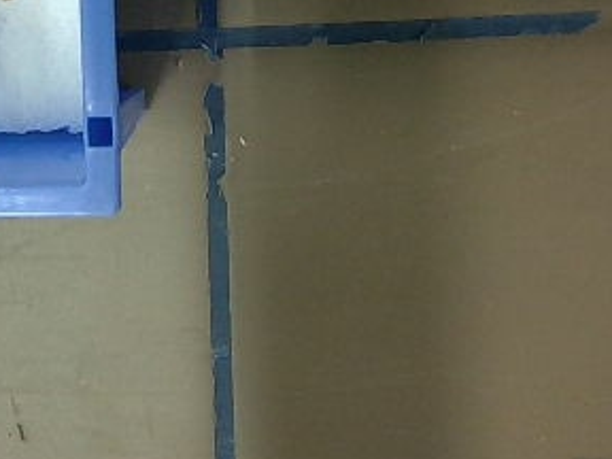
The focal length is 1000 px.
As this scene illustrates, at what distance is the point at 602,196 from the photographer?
0.506 m

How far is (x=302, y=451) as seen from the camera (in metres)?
0.523

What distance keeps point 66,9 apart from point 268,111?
10.9 centimetres

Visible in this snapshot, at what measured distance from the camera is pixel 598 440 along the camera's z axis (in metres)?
0.538

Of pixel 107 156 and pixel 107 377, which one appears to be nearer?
pixel 107 156

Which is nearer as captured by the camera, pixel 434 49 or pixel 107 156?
pixel 107 156

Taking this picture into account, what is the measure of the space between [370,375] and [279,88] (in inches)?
6.02

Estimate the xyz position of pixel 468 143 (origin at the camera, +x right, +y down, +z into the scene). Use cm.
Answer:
(7.8, -4.2, 49.3)

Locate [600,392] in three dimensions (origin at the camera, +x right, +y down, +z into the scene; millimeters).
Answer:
(147, 81, 532)

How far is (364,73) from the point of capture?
479 millimetres

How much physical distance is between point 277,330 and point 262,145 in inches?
3.71

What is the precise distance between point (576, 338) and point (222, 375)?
17.9 centimetres

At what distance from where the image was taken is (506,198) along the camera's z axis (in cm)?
50.1

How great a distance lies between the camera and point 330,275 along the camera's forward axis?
50.2 centimetres

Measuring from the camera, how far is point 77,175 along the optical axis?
0.355 meters

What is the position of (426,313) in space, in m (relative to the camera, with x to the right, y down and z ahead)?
(0.059, 0.041, 0.512)

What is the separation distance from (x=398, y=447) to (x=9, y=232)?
8.86 inches

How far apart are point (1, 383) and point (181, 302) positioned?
0.101m

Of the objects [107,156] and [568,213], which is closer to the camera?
[107,156]

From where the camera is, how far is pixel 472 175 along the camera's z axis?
0.497 meters

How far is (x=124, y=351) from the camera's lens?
1.645 ft
